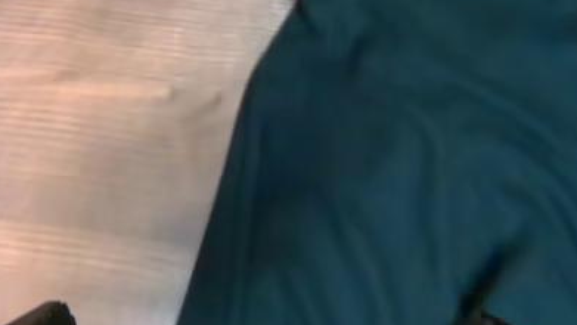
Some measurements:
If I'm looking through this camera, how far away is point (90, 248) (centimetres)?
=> 36.7
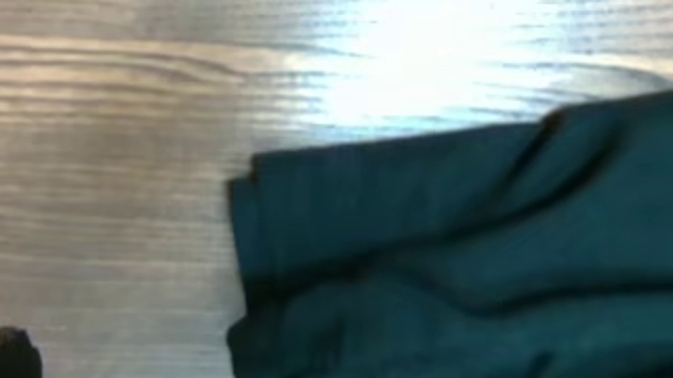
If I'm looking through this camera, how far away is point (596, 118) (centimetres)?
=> 30.1
